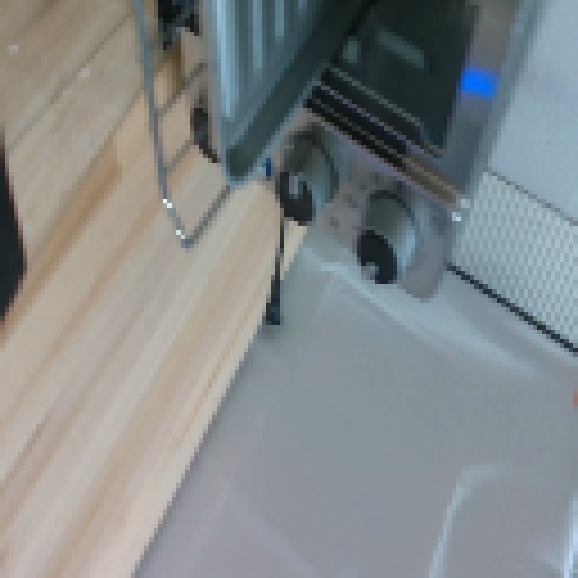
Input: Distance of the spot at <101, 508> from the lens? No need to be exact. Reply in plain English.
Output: Around 510 millimeters.
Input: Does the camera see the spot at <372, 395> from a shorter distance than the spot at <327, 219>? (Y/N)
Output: N
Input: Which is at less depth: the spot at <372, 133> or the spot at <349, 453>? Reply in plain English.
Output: The spot at <372, 133>, by the look of it.
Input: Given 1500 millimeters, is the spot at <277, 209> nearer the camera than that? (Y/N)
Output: Y
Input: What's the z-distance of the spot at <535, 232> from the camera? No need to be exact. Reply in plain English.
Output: Estimated at 813 millimeters.
